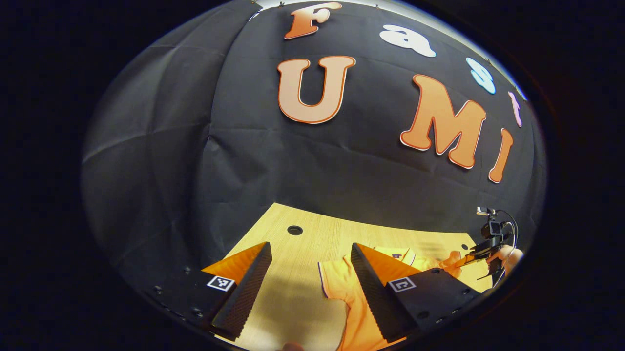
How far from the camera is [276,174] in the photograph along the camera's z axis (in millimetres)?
661

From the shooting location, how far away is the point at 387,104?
415mm

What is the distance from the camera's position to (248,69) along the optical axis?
441mm

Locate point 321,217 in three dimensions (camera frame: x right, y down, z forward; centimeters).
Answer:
(3.5, 18.2, 64.7)

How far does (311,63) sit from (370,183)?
1.869 ft

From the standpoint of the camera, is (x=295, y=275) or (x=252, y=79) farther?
(x=252, y=79)

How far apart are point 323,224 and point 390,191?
308mm

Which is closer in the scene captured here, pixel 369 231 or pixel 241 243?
pixel 241 243

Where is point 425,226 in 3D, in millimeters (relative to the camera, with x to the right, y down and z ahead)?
(541, 259, 579)

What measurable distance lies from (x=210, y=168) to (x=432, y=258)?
1.013 metres

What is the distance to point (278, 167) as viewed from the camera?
64.7cm

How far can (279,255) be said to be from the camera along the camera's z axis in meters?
0.405

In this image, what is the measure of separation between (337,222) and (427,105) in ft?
2.031

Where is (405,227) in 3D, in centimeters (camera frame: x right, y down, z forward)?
(43.4, 25.9, 61.2)

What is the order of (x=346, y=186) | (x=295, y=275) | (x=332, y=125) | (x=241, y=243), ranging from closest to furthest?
1. (x=295, y=275)
2. (x=241, y=243)
3. (x=332, y=125)
4. (x=346, y=186)

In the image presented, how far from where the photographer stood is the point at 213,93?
45.0 centimetres

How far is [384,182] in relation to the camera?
0.549 m

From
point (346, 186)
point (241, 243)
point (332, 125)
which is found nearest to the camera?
point (241, 243)

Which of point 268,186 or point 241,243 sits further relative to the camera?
point 268,186

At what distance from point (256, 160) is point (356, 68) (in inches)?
21.95

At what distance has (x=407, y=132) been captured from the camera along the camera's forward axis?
0.433m

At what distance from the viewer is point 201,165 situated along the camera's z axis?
0.542 meters

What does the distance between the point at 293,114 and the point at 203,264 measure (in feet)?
3.344
